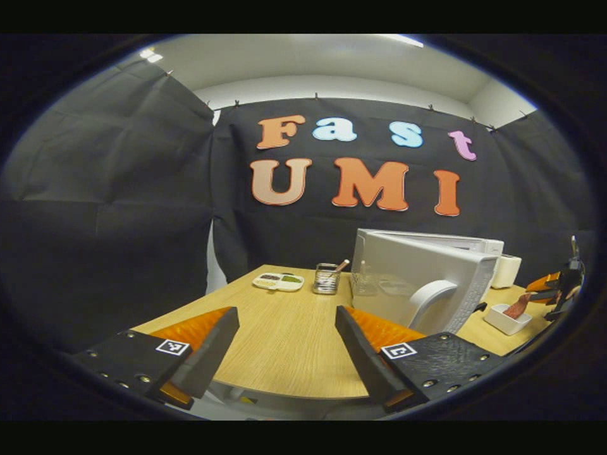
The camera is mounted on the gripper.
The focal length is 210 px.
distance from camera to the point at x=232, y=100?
Looks like 134.8 centimeters.
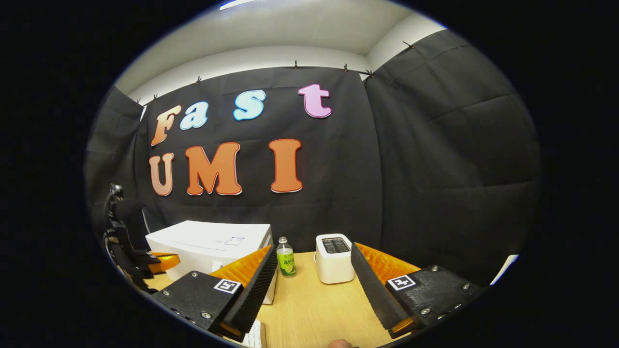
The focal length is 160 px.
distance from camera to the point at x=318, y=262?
Looks like 47.3 centimeters.
